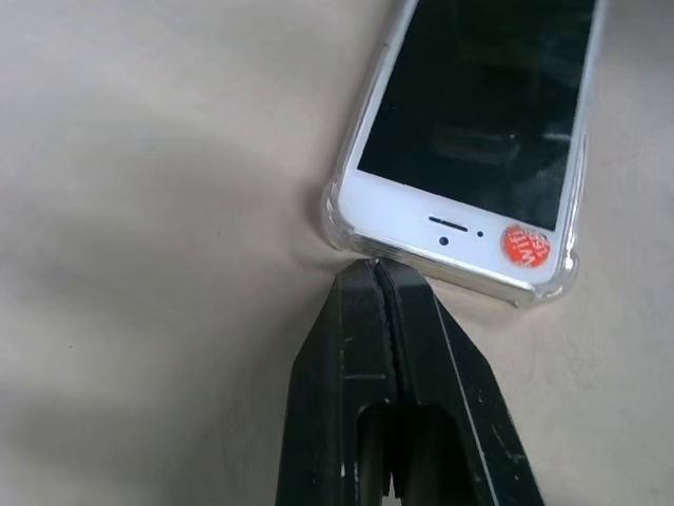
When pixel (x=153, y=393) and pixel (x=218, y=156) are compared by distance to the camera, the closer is pixel (x=153, y=393).
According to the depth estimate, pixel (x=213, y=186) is eleven centimetres from the camera.
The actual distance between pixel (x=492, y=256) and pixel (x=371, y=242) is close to three centimetres.
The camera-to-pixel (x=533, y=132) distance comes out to eleven centimetres.
